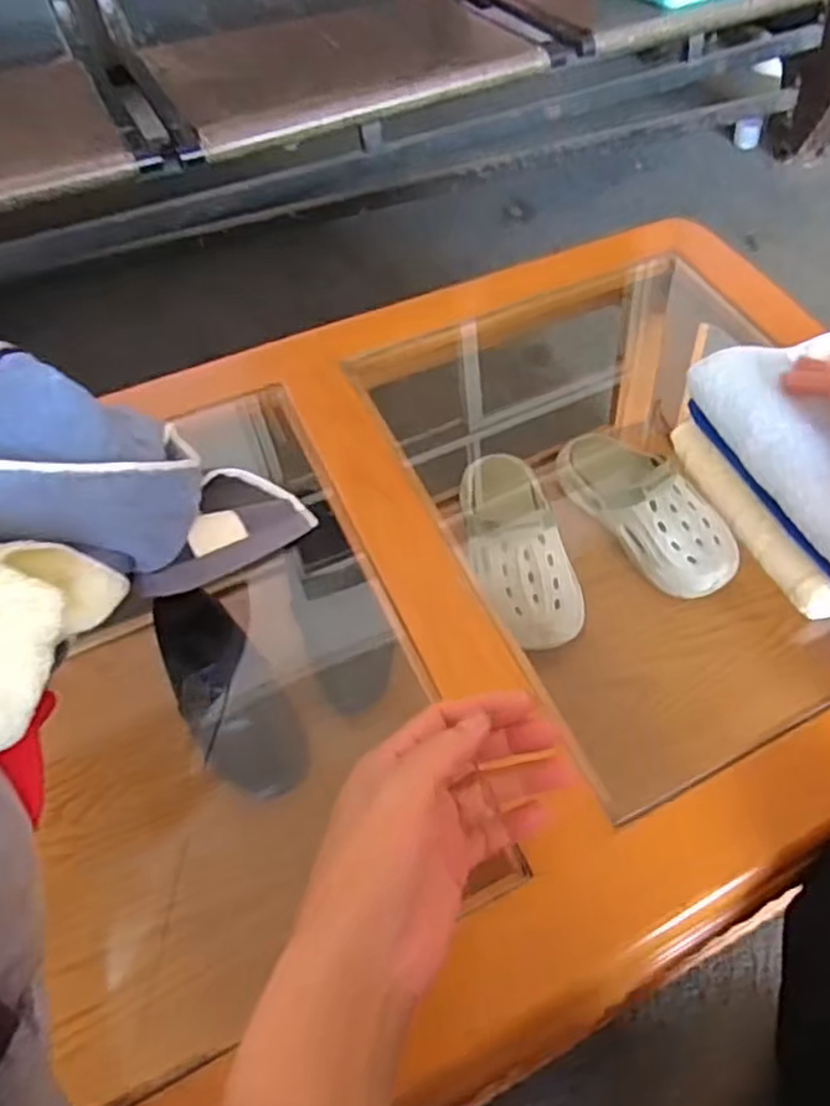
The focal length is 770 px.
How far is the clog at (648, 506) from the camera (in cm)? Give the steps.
Edges: (576, 437), (720, 589)
Physical size ≈ 24.6 cm
Apparent size = sqrt((720 - 576)^2 + (589 - 437)^2) = 209 px
Distance from the camera = focal length * physical size / apparent size = 770 * 24.6 / 209 = 90.6 cm
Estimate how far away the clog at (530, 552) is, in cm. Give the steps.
Edges: (480, 457), (551, 650)
Physical size ≈ 23.5 cm
Apparent size = sqrt((551 - 480)^2 + (650 - 457)^2) = 206 px
Distance from the camera = focal length * physical size / apparent size = 770 * 23.5 / 206 = 87.8 cm
